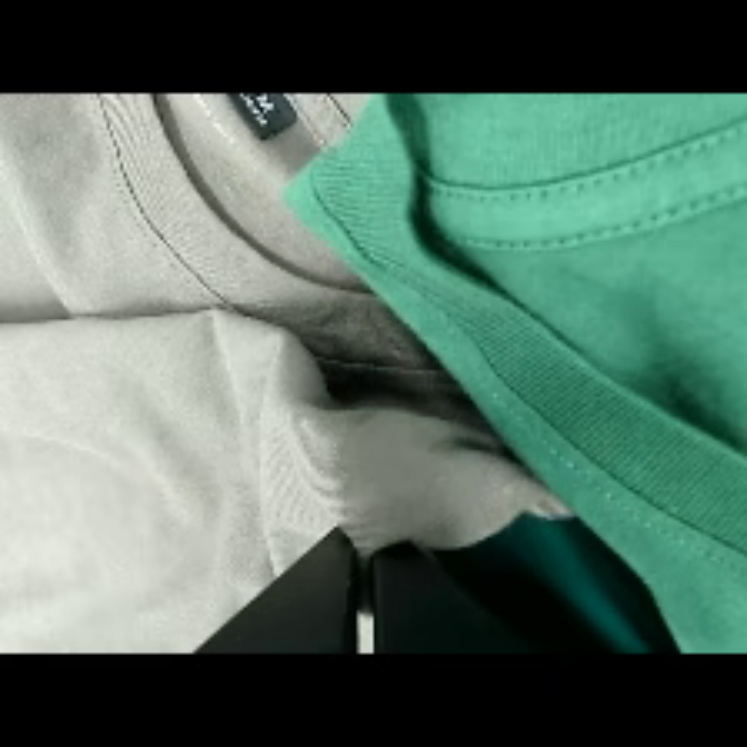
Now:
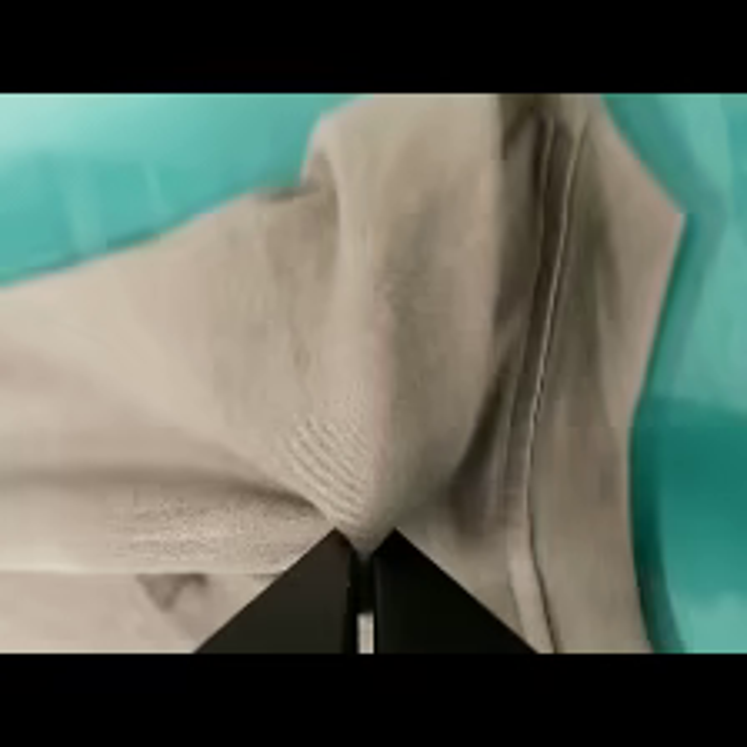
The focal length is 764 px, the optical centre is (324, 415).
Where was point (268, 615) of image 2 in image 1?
on the gripper
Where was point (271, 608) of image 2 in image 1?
on the gripper
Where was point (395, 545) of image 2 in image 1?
on the gripper
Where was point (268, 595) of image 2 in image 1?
on the gripper
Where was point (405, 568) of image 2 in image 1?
on the gripper
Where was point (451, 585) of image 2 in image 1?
on the gripper
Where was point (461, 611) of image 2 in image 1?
on the gripper
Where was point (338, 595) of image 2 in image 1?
on the gripper
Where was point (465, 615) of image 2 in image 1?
on the gripper
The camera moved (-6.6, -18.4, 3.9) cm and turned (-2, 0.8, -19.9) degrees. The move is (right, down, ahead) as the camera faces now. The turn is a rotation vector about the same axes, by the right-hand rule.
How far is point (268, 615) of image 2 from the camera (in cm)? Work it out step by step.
In image 1: it moves with the camera, so can't triangulate
Depth by eye: about 11.8 cm
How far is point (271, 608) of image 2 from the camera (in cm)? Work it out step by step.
In image 1: it moves with the camera, so can't triangulate
Depth by eye: about 12.0 cm
